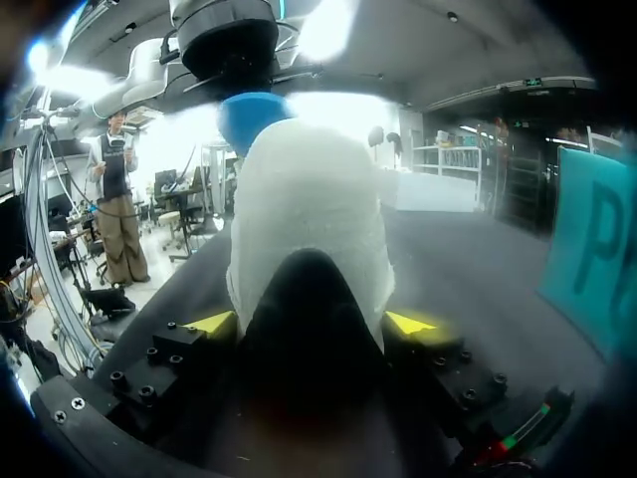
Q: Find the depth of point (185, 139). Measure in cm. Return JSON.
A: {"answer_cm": 377}
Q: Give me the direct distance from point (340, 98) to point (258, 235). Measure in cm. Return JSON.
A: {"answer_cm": 525}
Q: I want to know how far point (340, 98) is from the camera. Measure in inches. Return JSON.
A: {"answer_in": 160}
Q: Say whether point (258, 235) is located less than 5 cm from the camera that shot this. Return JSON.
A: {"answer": false}
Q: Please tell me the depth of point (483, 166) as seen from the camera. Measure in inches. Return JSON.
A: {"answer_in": 94}
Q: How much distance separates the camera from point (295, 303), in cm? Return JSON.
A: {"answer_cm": 7}
